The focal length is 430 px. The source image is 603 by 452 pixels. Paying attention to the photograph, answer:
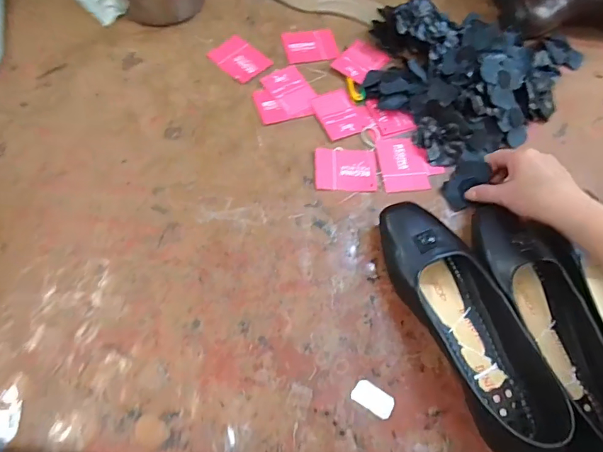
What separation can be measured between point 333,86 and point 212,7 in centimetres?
22.2

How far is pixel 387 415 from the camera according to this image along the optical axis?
412 mm

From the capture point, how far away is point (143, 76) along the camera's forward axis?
0.57 m

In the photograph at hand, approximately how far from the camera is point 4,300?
44.1cm

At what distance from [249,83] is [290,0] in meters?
0.16

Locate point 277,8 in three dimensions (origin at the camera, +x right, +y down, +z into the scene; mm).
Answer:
(-35, -313, 619)

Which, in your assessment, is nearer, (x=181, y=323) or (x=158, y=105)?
(x=181, y=323)

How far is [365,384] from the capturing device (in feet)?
1.38

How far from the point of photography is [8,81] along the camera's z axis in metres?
0.55

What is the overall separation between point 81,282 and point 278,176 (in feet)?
0.81

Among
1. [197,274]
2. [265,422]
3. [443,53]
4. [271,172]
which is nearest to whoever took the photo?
[265,422]

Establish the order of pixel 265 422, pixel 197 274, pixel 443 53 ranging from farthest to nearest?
1. pixel 443 53
2. pixel 197 274
3. pixel 265 422

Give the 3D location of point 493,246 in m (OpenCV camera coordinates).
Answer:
(0.203, 0.022, 0.462)

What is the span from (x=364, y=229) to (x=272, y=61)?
270mm

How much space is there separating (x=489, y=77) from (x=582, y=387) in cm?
34.5

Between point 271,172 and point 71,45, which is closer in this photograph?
point 271,172

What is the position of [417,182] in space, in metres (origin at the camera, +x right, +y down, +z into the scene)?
(0.139, -0.052, 0.521)

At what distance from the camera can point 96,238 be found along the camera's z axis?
1.539 ft

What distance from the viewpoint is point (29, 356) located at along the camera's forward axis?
1.372 feet

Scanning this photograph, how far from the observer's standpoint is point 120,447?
384 mm

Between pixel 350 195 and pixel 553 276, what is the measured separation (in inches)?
9.23

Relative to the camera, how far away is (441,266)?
47.4 centimetres

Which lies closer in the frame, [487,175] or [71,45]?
[487,175]
